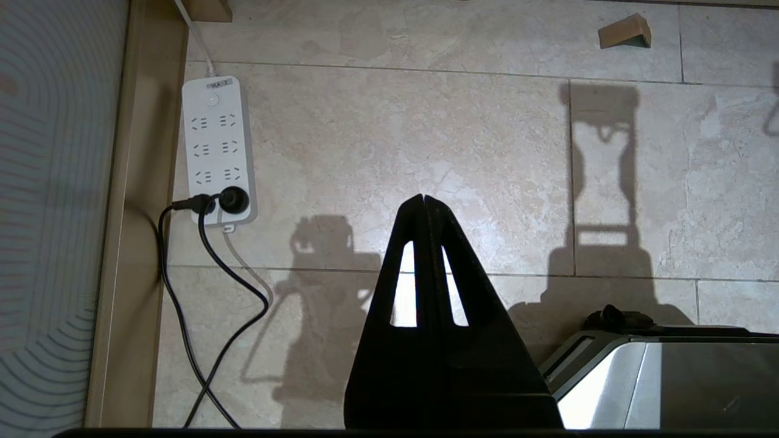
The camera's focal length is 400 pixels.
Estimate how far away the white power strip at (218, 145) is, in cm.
61.1
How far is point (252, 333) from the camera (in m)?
0.60
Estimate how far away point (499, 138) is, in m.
0.64
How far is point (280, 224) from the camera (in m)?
0.62
